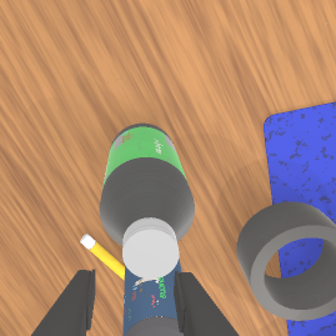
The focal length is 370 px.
Find the distance between the point at (292, 181) and the camera. Report lengths in cm. Return JSON. Answer: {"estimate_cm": 38.3}
Looking at this photo, what's the depth of the can at pixel (153, 326) in cm? Return JSON. Answer: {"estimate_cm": 26.4}
which is deeper the pen at pixel (104, 255) or the bottle at pixel (146, 200)
Return JSON. Answer: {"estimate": "pen"}
